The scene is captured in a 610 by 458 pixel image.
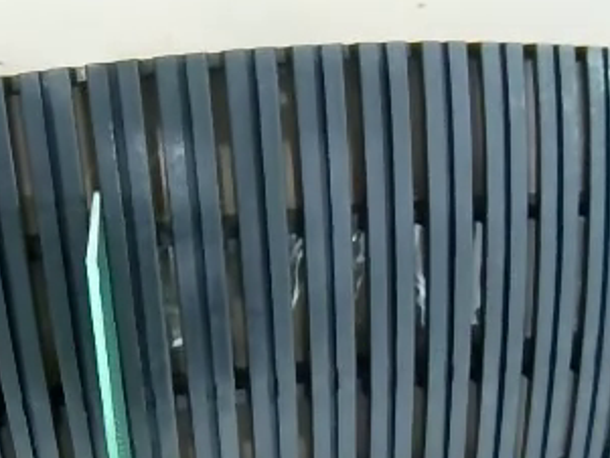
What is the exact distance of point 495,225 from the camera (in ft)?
0.61

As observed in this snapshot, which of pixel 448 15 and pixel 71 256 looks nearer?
pixel 71 256

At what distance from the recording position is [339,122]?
0.17m

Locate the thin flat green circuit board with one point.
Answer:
(104, 345)

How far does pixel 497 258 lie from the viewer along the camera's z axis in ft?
0.62

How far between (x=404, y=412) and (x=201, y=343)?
5.8 cm

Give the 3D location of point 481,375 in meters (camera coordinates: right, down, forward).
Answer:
(0.049, 0.038, 0.194)

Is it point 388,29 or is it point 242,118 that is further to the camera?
point 388,29

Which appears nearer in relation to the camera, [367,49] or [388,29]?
[367,49]

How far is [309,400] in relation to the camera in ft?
0.62

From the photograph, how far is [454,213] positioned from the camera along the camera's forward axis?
184 mm

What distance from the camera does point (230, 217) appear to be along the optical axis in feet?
0.58

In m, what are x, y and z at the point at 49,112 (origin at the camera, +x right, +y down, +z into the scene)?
(-0.059, -0.029, 0.164)

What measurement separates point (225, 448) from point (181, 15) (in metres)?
0.11

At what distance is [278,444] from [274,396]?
1.4 cm

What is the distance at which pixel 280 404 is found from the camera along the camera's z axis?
184 millimetres

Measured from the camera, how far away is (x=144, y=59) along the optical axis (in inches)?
6.52

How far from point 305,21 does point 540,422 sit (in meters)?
0.13
